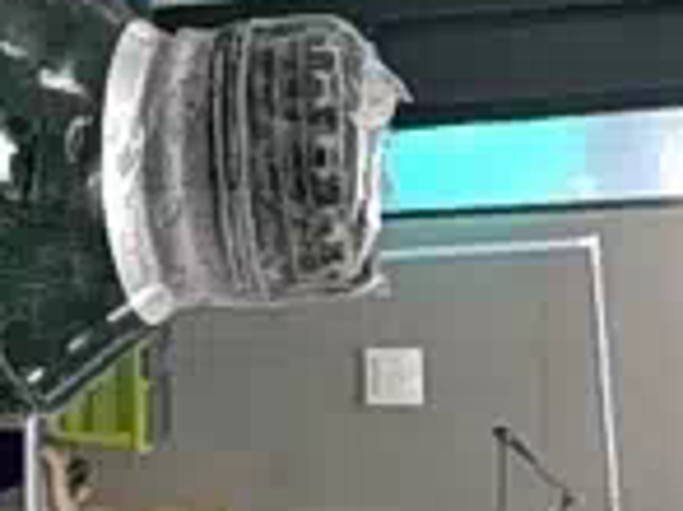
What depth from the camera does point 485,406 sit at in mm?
2222

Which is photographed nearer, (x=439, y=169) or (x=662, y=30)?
(x=662, y=30)

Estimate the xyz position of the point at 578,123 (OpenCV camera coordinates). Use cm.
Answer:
(50.9, -29.2, 223.4)

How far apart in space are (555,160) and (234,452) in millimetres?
951

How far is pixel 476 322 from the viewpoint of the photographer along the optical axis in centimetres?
222.8

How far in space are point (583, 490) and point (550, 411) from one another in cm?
17.5

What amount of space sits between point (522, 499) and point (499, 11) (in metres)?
1.145

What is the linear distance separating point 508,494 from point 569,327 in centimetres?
37.7

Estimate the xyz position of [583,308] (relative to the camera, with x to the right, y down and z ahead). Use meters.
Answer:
(0.509, 0.109, 2.220)

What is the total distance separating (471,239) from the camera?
223.3 centimetres

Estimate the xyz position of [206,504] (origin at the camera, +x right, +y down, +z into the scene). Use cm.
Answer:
(-30.3, 54.7, 225.8)

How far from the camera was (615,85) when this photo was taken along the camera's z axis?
1.585m

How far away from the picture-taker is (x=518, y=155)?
2.240m

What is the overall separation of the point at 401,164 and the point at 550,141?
1.065ft

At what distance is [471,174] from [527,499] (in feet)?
2.303

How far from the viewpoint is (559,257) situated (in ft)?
7.301

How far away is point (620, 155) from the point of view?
7.333 ft

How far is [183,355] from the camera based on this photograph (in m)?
2.264

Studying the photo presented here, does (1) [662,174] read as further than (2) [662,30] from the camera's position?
Yes

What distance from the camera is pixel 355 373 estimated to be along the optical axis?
2237 mm
